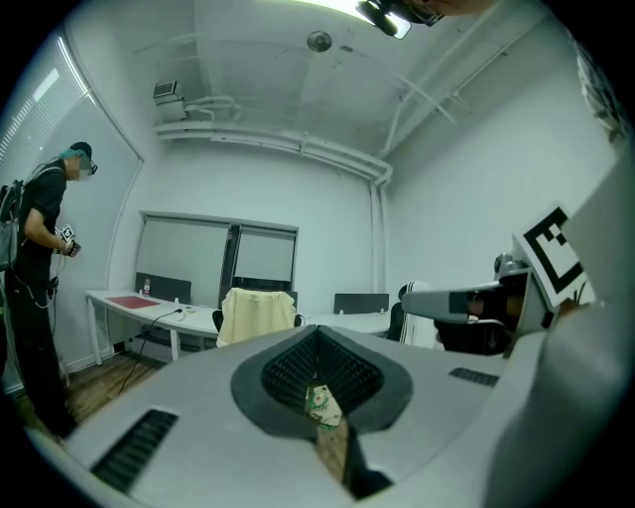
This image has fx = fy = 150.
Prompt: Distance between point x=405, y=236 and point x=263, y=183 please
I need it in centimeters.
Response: 200.0

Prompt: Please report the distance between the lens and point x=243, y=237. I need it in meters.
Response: 1.745

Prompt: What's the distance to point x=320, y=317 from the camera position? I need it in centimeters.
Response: 149.9

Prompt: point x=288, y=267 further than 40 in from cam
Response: yes

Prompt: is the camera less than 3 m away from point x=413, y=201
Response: yes

